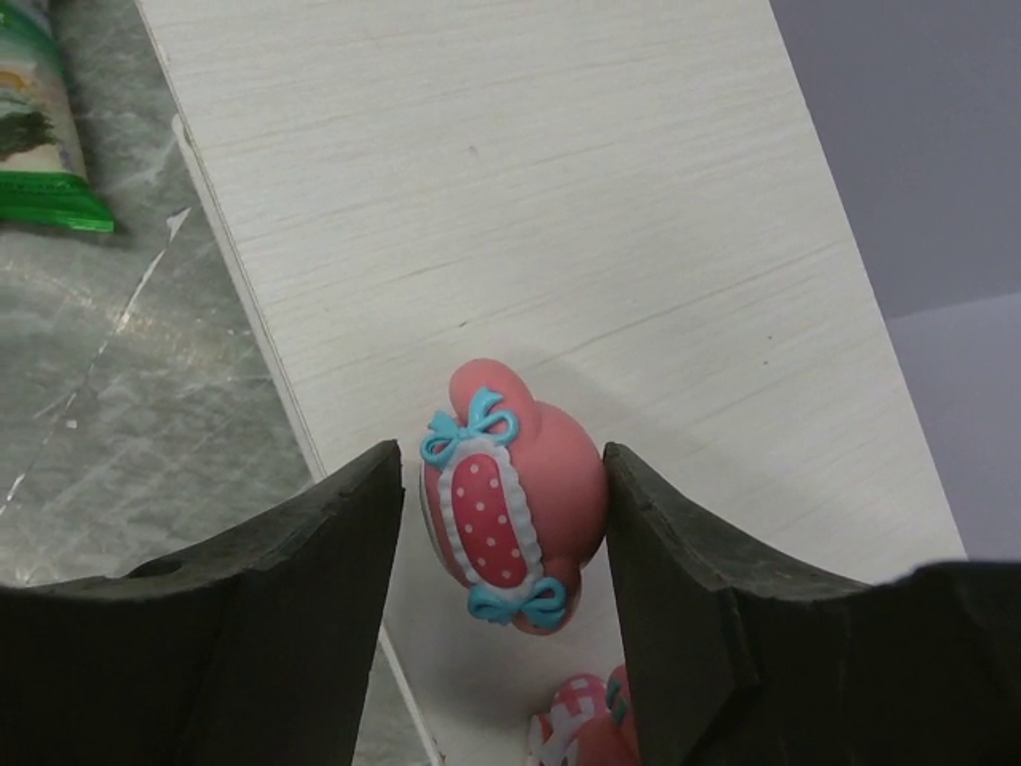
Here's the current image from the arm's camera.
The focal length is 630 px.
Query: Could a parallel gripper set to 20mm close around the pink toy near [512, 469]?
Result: Nope
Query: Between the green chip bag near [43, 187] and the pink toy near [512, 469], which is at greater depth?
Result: That would be the green chip bag.
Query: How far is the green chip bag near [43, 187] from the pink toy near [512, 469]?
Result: Estimated: 437mm.
